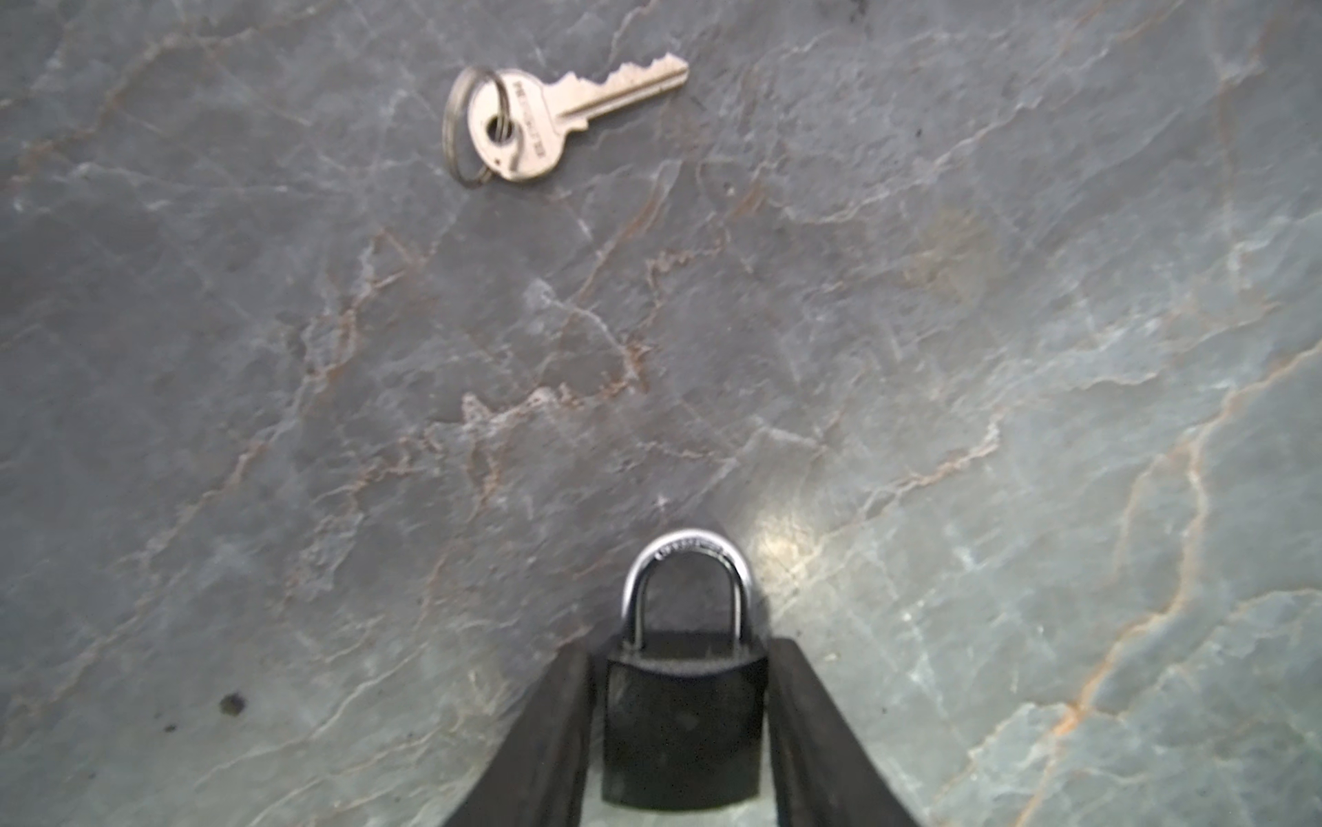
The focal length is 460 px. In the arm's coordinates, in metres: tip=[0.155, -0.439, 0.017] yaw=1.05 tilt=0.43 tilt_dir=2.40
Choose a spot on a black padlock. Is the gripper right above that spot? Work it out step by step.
Black padlock: pixel (678, 724)
Where the gripper would land: (665, 676)
Gap right in the image: about 0.000 m
Gap up in the image: about -0.001 m
Image right, in the arm's axes = (cos(yaw), sin(yaw)) = (cos(1.05), sin(1.05)) = (0.498, 0.867)
Image up, in the arm's axes = (-sin(yaw), cos(yaw)) = (-0.867, 0.498)
Move = gap right * image right + gap up * image up = 0.000 * (0.498, 0.867) + (-0.001) * (-0.867, 0.498) = (0.001, 0.000) m
Goal = tip + move = (0.155, -0.439) + (0.001, 0.000) = (0.156, -0.439) m
Distance to move = sqrt(0.001^2 + 0.000^2) = 0.001 m
Lined up (within 0.02 m)? 0.001 < 0.02, so yes
